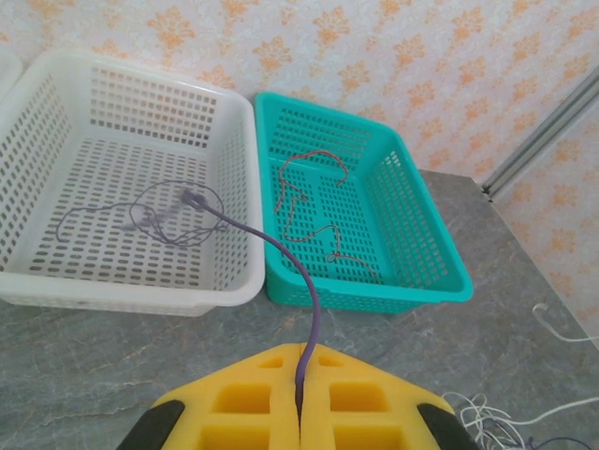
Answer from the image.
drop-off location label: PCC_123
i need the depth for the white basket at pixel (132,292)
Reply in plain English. It's about 28.7 cm away.
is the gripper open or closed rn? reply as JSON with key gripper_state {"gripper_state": "closed"}
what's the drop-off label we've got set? The drop-off label is PCC_123.
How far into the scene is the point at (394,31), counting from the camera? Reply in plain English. About 55.5 cm.
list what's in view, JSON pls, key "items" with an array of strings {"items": ["white plastic basket", "teal plastic basket", "purple cord", "red cord", "white cords", "yellow gripper", "grey countertop", "patterned wall"]}
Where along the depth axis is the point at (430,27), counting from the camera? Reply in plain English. The point at (430,27) sits about 56.3 cm away.
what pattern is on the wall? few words orange floral print
